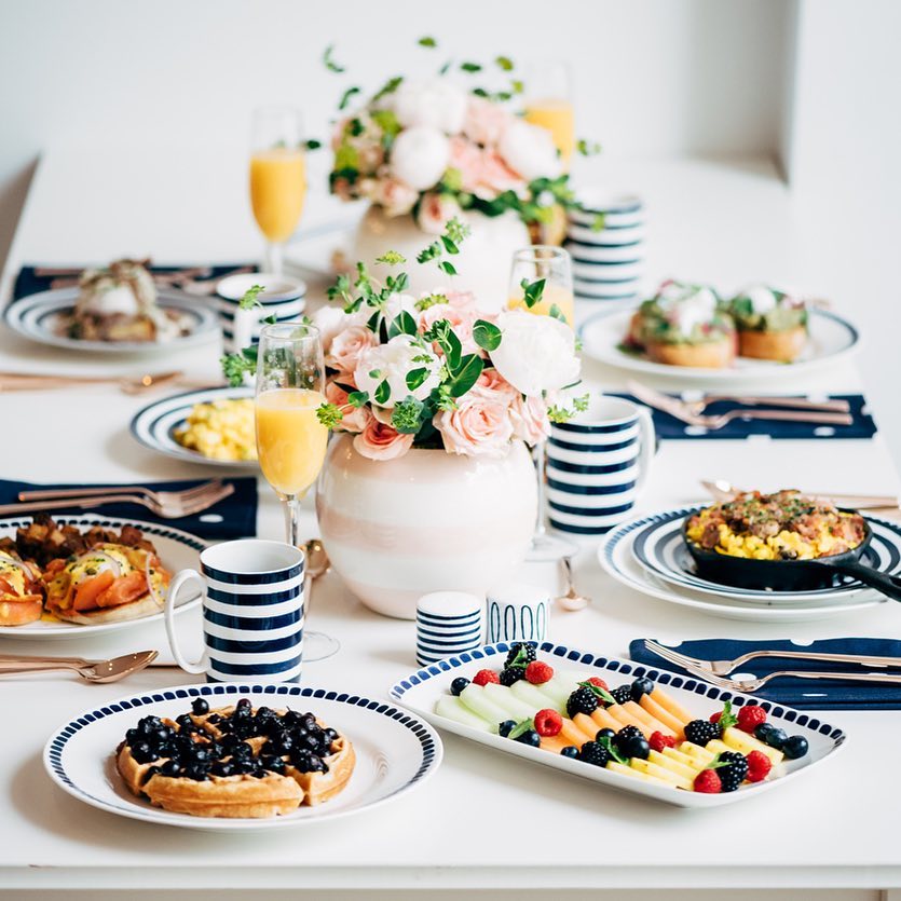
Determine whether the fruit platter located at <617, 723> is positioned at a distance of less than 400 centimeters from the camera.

Yes.

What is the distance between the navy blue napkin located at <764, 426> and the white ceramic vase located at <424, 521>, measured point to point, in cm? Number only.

57

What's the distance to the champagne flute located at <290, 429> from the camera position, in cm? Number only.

170

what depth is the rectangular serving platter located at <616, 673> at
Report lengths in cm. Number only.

162

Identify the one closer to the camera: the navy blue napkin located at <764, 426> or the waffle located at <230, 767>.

waffle

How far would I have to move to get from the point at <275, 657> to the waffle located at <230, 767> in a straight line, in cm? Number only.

17

